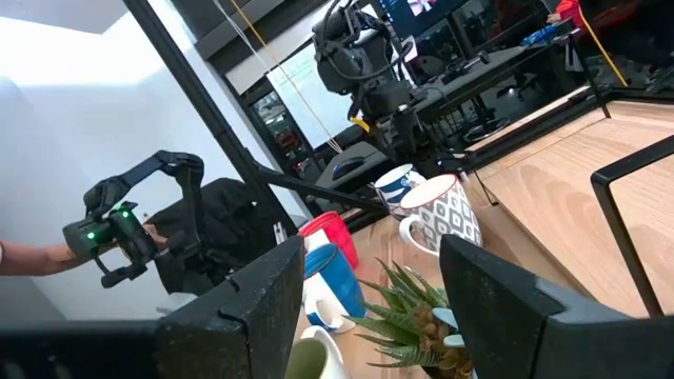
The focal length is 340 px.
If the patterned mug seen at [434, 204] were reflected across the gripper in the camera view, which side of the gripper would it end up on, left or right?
Left
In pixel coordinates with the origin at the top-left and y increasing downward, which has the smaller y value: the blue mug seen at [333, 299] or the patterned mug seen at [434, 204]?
The patterned mug
